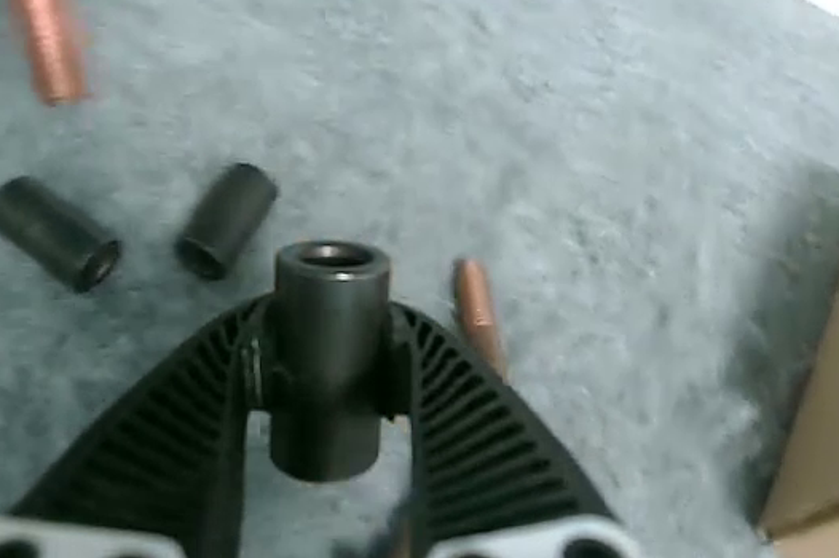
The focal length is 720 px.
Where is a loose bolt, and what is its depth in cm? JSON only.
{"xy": [477, 313], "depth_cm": 21.2}
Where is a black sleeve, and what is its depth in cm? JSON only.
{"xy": [330, 348], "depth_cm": 11.3}
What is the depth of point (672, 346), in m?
0.231
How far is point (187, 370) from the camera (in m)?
0.103
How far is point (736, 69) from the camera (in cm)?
33.8
